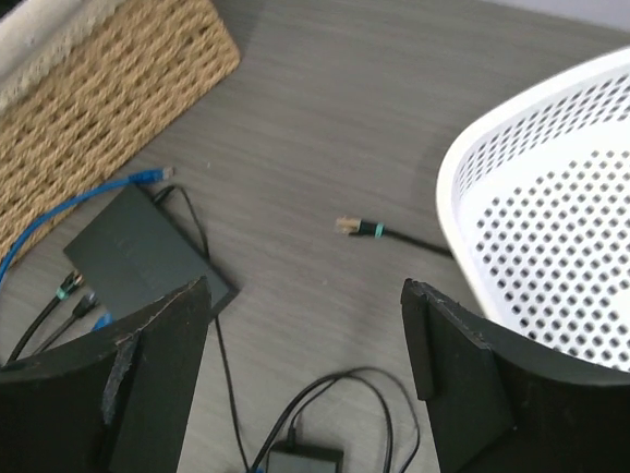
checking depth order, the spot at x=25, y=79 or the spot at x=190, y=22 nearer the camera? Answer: the spot at x=25, y=79
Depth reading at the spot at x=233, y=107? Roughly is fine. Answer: 456 millimetres
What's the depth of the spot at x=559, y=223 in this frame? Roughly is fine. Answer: 363 millimetres
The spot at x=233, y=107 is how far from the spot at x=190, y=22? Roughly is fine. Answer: 93 millimetres
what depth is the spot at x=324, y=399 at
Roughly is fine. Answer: 369 millimetres
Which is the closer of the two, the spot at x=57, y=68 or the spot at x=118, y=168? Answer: the spot at x=57, y=68
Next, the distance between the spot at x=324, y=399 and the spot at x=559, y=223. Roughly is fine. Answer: 252 millimetres
